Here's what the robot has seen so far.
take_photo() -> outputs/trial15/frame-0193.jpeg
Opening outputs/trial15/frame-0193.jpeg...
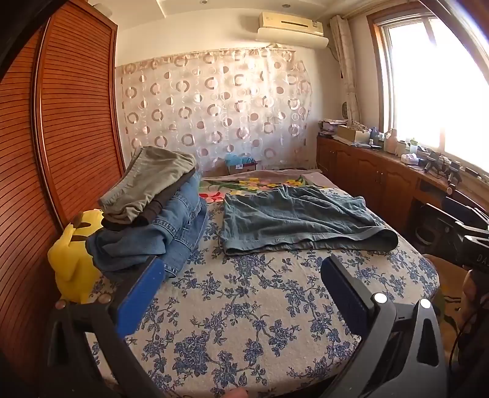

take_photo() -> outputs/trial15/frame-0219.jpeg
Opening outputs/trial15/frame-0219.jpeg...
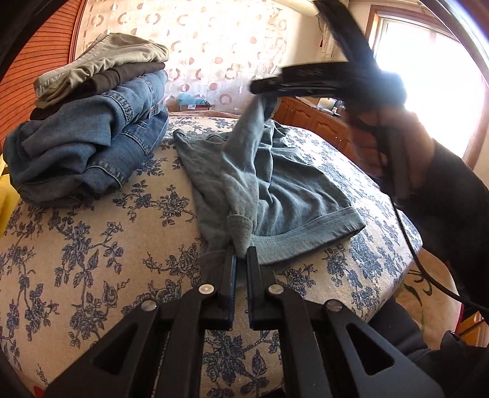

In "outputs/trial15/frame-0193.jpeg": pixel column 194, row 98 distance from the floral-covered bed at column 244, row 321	2145 mm.
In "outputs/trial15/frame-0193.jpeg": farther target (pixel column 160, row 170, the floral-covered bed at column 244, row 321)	Pixel column 160, row 170.
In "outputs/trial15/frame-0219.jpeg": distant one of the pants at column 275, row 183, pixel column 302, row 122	Pixel column 302, row 122.
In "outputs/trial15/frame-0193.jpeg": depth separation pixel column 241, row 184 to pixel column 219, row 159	780 mm.
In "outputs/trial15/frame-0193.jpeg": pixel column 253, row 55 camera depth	1669 mm.
